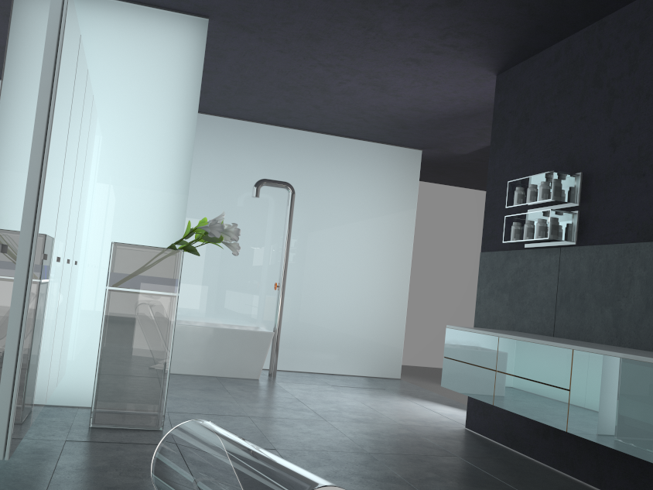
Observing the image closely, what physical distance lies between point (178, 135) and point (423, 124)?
4.35 m

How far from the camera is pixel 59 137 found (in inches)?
137

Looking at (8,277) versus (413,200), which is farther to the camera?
(413,200)

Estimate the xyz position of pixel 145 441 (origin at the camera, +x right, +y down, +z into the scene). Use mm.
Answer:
(-1368, 1488, 5170)

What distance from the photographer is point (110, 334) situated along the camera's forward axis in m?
5.51

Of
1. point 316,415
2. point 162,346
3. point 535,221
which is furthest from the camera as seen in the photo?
point 316,415

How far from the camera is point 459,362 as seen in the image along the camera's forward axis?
19.5 feet

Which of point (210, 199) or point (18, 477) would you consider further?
point (210, 199)

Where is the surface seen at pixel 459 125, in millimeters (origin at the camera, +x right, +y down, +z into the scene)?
(1862, -1672, 9665)

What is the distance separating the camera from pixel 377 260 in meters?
11.1

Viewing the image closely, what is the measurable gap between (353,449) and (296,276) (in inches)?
206

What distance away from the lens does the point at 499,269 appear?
6.89m

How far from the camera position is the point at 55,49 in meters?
3.19

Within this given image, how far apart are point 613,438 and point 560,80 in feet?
11.5

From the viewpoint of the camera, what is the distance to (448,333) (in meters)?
6.19

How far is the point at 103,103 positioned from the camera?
249 inches

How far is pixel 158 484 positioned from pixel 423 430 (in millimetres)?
5434

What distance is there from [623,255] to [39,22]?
14.2 ft

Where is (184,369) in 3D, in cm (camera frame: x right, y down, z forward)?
(-188, 165, 903)

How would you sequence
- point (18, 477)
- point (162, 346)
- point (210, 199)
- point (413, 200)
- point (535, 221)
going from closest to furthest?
1. point (18, 477)
2. point (162, 346)
3. point (535, 221)
4. point (210, 199)
5. point (413, 200)

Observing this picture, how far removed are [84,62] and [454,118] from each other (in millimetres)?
6003

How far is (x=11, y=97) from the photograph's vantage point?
2185 mm

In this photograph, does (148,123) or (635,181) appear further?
(148,123)
